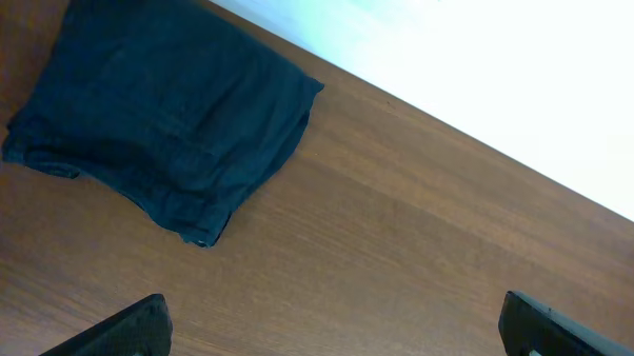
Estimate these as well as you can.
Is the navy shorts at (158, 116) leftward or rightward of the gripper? left
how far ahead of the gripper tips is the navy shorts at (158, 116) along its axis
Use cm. 29.2
